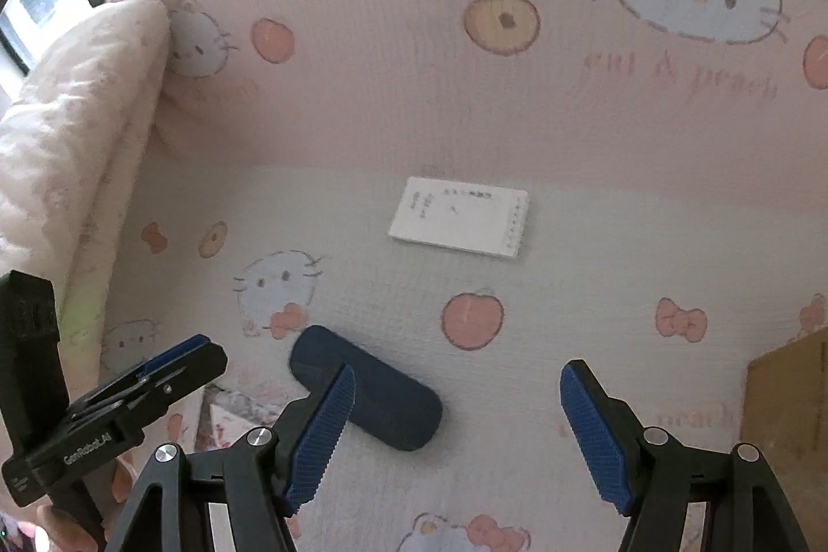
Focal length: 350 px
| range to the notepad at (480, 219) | 34.7 centimeters. |
